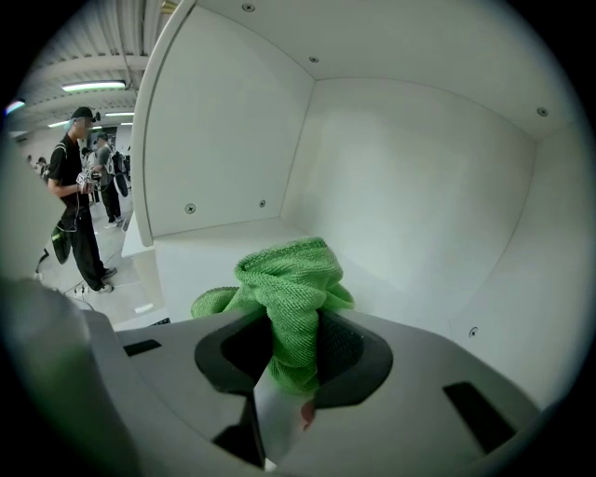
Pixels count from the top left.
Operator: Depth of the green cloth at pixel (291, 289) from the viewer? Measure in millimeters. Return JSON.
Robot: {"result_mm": 83}
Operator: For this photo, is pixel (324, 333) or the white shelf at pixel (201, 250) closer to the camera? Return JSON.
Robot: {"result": "pixel (324, 333)"}
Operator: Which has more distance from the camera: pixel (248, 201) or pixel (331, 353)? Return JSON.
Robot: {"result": "pixel (248, 201)"}
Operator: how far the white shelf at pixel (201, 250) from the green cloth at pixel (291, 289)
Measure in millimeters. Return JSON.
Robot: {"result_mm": 146}
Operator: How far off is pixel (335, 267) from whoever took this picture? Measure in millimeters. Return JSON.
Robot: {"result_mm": 102}
